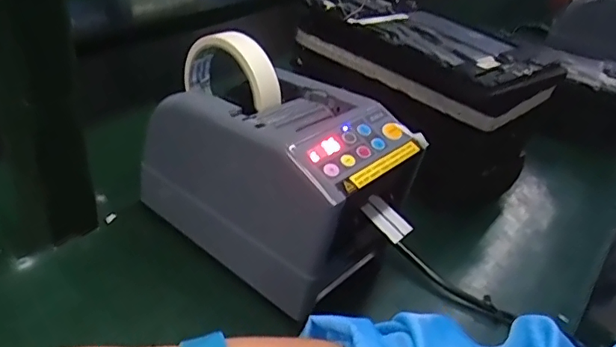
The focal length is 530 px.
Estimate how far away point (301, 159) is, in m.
0.355
